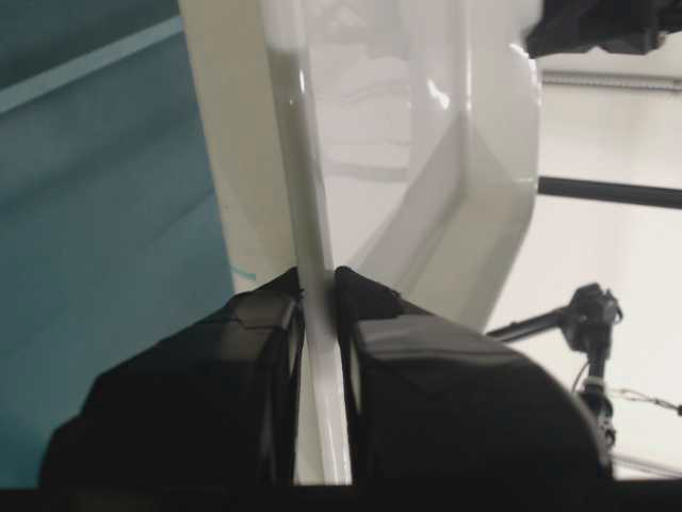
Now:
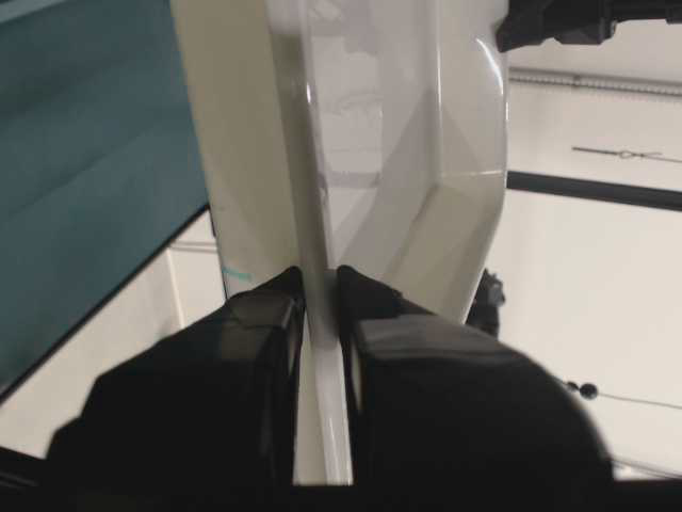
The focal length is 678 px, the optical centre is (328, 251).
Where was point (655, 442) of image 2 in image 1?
out of view
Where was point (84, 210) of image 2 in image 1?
[203, 238]
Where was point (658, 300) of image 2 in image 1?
out of view
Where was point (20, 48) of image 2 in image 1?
[149, 77]
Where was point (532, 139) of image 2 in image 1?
[627, 148]
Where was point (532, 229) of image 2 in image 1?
[628, 242]
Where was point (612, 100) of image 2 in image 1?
out of view
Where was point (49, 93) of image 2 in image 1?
[173, 121]
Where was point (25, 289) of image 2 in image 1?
[151, 321]
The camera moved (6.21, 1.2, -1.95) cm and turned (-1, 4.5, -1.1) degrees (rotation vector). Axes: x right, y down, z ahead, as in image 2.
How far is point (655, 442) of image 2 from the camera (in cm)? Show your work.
In image 1: out of view, so can't triangulate
Depth by eye ≈ 145.0 cm
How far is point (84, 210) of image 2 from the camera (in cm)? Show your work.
In image 1: (203, 238)
Lens distortion: small
With the camera's turn undone = (203, 238) rotated by (1, -4.5, 1.1) degrees = (147, 223)
Parallax in x = 147 - 84 = 63 px
Pixels from centre = 147 - 328 = -181 px
Depth = (focal length · move right - pixels from centre · move ahead) / parallax = (678 · 6.21 - (-181) · (-1.95)) / 63 = (4210.38 - 352.95) / 63 = 3857.43 / 63 = 61.2 cm
